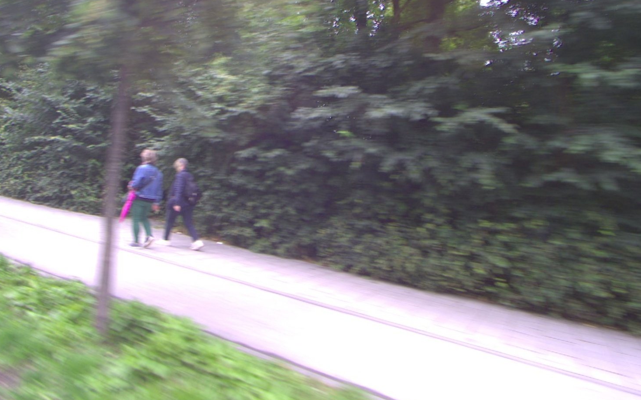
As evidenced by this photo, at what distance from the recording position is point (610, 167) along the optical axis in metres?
6.27

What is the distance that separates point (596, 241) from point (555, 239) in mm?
990

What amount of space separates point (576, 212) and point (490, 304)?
174 cm

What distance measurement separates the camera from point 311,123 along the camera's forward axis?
25.2 ft

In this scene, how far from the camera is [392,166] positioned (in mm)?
6637

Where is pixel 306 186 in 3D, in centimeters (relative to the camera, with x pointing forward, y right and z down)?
(796, -27, -24)

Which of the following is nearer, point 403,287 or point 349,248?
point 403,287

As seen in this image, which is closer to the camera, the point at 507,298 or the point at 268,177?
the point at 507,298

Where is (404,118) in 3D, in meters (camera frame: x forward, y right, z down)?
(6.94, 1.32, -1.24)

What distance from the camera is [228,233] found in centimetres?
944

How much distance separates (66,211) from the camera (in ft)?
36.4

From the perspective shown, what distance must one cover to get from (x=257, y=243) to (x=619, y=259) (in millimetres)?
5902

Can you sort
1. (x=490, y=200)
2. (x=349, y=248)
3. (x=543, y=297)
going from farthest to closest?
(x=349, y=248), (x=490, y=200), (x=543, y=297)

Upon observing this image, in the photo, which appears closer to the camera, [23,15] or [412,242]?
[23,15]

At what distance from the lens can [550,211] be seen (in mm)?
6328

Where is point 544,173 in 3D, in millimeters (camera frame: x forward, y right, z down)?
(6321, 3151, -358)

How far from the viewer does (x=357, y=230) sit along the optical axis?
25.6 feet

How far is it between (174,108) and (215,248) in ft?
17.8

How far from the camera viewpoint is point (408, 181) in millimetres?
8011

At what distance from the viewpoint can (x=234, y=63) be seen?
3379 millimetres

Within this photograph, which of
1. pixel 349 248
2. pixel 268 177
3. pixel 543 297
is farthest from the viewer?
pixel 268 177

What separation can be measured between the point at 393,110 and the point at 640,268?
3785 millimetres

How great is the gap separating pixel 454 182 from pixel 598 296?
2391mm
